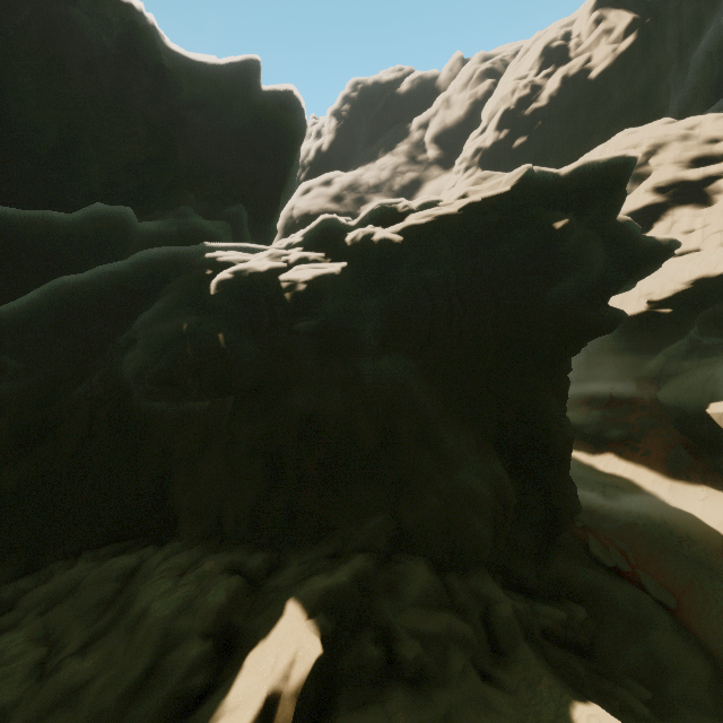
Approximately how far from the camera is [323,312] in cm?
1294

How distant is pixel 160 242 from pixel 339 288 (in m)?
16.4

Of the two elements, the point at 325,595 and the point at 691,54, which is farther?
the point at 691,54

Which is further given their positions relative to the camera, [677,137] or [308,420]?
[677,137]

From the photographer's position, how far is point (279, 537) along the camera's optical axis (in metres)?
9.95

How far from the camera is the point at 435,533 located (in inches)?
400

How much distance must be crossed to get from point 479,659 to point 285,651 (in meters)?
4.18

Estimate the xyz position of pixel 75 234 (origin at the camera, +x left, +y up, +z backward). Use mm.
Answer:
(14532, 6449, -18344)

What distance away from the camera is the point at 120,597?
9.12 m

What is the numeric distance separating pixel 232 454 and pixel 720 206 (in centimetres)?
3716

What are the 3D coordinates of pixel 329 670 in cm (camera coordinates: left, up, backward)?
(62, -593, -694)

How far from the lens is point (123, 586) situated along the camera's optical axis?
9484 millimetres

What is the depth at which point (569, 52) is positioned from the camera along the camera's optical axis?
4859 centimetres

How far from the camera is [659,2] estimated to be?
43062 mm

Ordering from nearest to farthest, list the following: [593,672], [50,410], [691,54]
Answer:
[593,672] < [50,410] < [691,54]

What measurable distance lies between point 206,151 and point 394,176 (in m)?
49.7

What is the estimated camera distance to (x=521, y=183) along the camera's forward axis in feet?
47.1

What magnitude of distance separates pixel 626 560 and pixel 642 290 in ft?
56.0

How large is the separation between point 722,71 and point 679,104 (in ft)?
20.5

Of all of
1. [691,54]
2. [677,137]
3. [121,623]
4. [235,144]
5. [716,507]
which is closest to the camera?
[121,623]

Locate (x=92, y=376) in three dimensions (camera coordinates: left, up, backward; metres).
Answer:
(9.09, -0.51, -12.20)

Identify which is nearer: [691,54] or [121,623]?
[121,623]

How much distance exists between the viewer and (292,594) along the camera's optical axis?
762 cm
